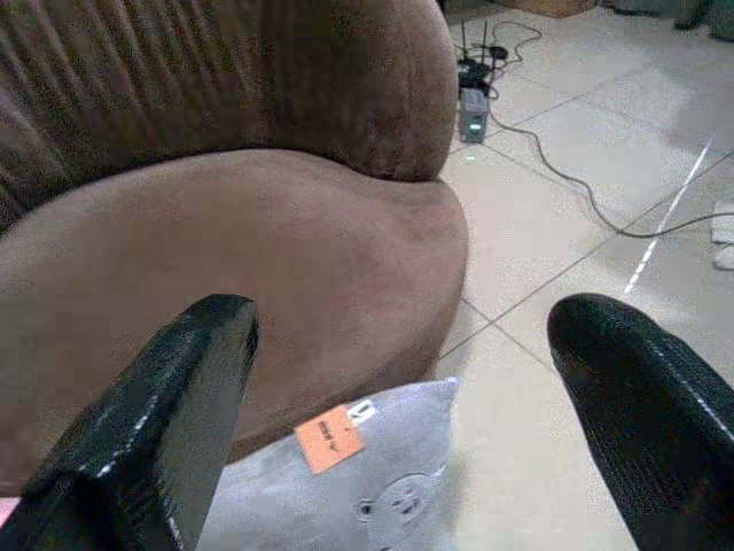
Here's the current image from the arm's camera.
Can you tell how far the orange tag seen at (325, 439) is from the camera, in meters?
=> ~0.432 meters
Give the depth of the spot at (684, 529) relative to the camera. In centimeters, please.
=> ~6.5 centimeters
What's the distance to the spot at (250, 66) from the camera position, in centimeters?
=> ~76.9 centimeters
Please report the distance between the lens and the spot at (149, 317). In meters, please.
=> ~0.515 meters
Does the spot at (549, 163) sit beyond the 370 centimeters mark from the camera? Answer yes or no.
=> no
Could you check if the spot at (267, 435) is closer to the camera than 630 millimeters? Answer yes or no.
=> yes
